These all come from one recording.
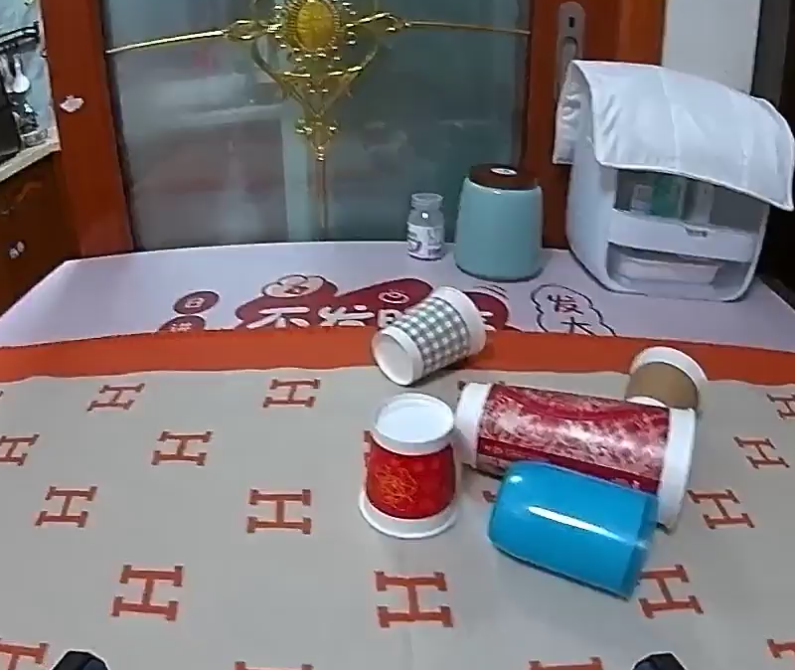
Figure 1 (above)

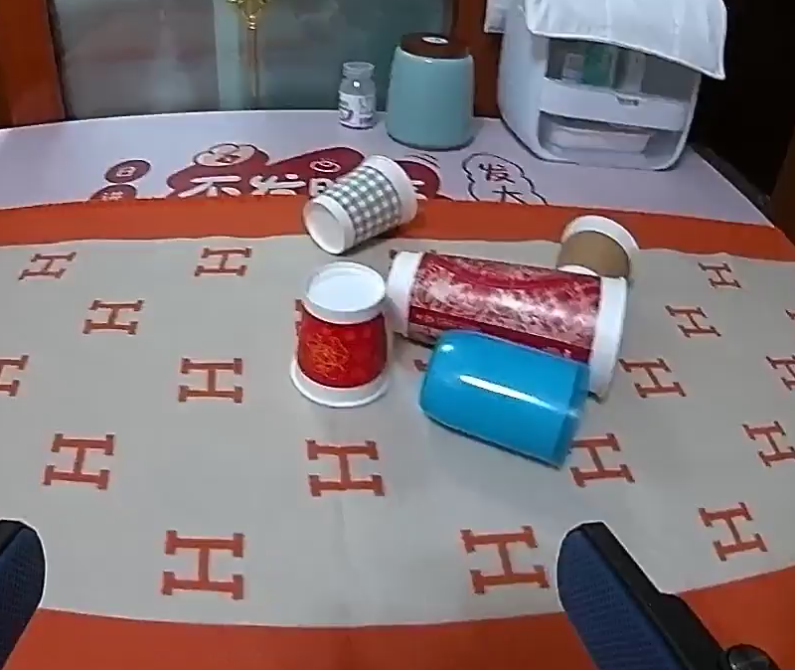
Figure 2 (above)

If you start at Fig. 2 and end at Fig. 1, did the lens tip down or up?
up
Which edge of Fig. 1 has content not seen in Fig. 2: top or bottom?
top
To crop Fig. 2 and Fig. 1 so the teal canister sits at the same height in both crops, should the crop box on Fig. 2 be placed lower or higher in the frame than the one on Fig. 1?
higher
